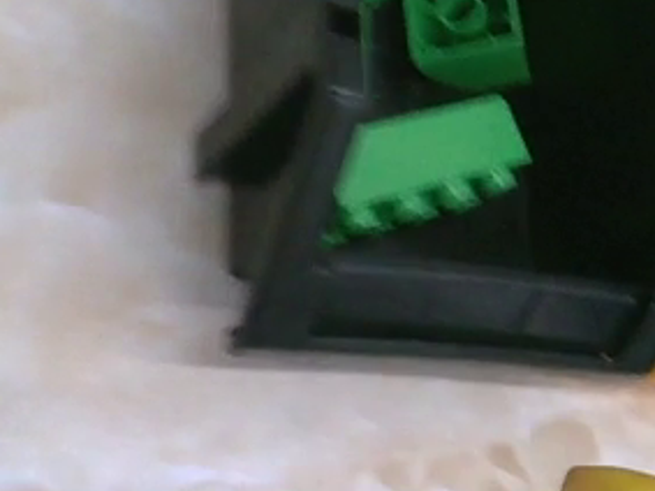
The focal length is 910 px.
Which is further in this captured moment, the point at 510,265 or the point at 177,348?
the point at 510,265

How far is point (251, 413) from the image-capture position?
0.23m

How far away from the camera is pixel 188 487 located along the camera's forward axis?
0.718 ft

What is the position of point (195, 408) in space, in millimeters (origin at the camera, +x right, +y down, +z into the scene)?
(-33, 40, 225)

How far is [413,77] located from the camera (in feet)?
0.94

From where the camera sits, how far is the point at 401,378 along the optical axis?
0.841ft

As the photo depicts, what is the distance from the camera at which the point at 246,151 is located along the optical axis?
221 millimetres

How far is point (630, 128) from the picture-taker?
0.26 m

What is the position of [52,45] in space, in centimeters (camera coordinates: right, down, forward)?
(-7.4, -5.3, 23.4)

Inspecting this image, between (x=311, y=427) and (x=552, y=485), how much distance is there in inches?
3.00

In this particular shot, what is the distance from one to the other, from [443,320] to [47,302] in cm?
9.5

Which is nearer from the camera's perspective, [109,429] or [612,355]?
[109,429]

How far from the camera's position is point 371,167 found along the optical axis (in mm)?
229

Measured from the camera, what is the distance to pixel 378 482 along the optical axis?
0.798 ft

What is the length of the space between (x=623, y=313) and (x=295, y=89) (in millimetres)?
109

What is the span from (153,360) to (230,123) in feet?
0.20

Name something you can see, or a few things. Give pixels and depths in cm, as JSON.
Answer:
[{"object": "black bin", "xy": [269, 112], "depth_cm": 20.1}]

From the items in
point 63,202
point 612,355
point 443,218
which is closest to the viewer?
point 63,202
